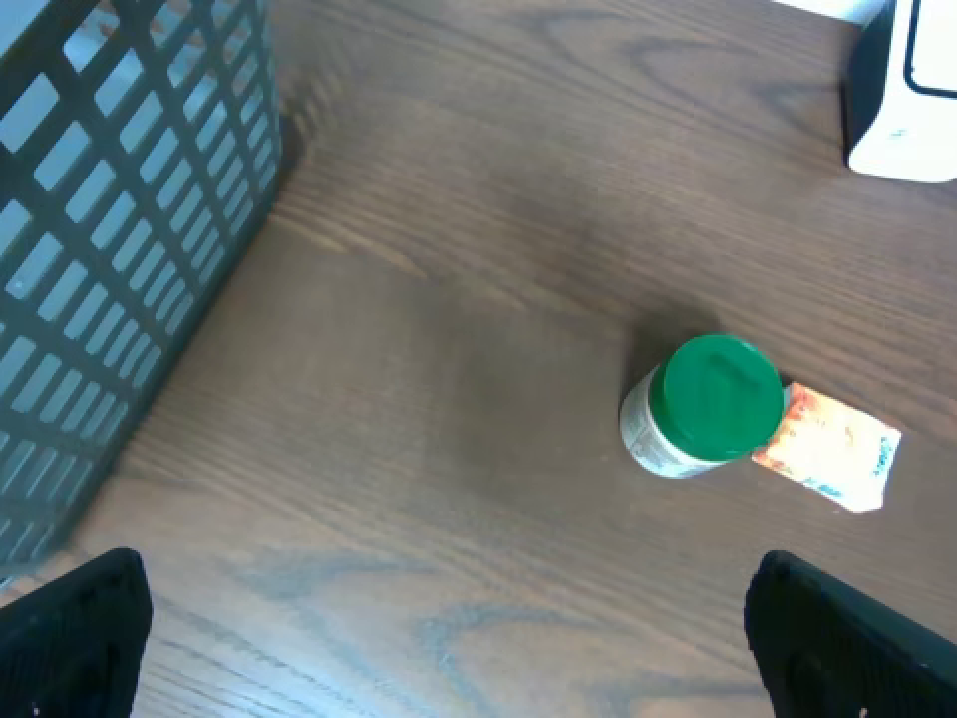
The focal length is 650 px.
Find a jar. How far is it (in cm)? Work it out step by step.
Position in the image: (702, 409)
Edge pixels: (627, 442), (773, 369)
Span in pixels = sqrt((773 - 627)^2 + (442 - 369)^2) = 163 px
Actual span ≈ 9.2 cm
Distance = focal length * actual span / span in pixels = 650 * 9.2 / 163 = 36.7 cm
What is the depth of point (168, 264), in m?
0.33
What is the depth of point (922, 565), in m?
0.40
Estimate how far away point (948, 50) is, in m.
0.44
